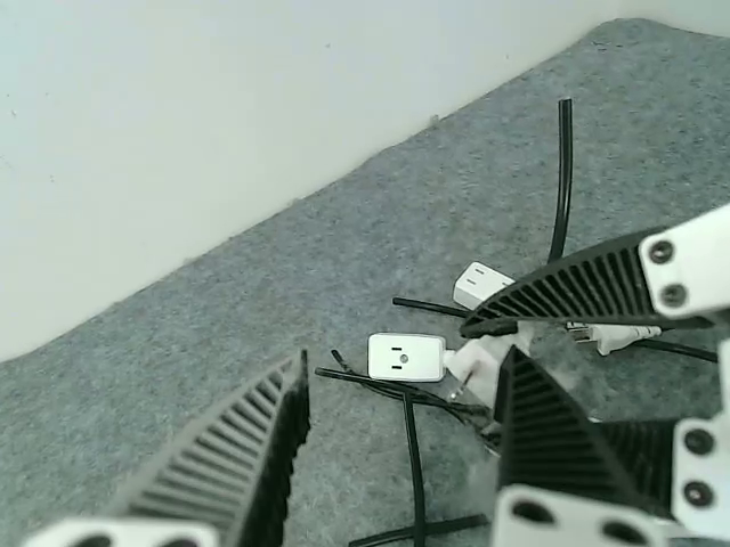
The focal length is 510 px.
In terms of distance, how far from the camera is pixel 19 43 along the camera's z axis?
1.137ft

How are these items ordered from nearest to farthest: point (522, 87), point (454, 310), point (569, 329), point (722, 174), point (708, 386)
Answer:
point (708, 386)
point (569, 329)
point (454, 310)
point (722, 174)
point (522, 87)

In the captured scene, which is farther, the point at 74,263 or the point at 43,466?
the point at 74,263

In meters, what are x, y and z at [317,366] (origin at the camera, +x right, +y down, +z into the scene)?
(-0.033, 0.067, 0.372)

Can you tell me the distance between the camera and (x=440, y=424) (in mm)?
318

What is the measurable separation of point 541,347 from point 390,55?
332 mm

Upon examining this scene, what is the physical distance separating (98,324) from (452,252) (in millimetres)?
318

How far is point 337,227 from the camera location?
0.487 metres

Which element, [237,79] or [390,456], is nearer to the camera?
[390,456]

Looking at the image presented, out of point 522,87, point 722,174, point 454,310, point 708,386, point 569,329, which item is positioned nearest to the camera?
point 708,386

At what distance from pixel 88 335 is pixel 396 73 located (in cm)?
38.7

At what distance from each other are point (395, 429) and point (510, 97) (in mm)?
430

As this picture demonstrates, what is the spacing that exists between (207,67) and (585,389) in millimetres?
373

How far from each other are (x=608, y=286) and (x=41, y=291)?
45.7 cm

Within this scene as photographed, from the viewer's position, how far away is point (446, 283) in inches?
15.95

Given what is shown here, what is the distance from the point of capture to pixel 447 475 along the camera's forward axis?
0.968 ft

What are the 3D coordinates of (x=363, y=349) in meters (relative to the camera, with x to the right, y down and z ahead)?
(0.000, 0.055, 0.375)

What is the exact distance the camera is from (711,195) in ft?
1.359

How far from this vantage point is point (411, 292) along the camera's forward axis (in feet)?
1.332

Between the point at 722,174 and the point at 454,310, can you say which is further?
the point at 722,174

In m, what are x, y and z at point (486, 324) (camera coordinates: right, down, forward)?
(0.036, 0.015, 0.152)

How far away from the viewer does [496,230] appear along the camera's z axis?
436 millimetres

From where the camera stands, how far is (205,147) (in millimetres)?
458
